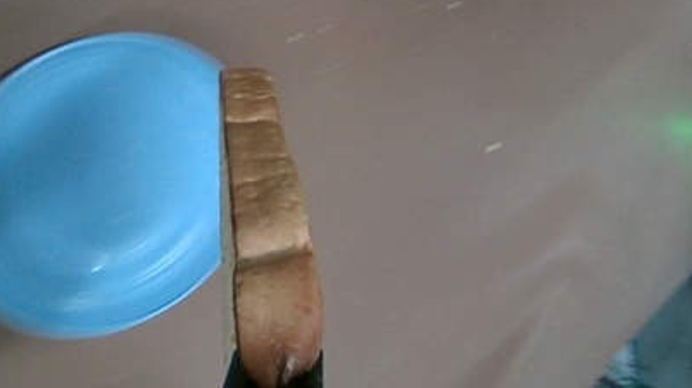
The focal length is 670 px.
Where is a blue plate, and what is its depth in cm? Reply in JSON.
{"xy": [80, 181], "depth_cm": 42.7}
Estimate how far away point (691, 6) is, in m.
0.838
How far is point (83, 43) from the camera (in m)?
0.385
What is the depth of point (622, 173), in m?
0.849
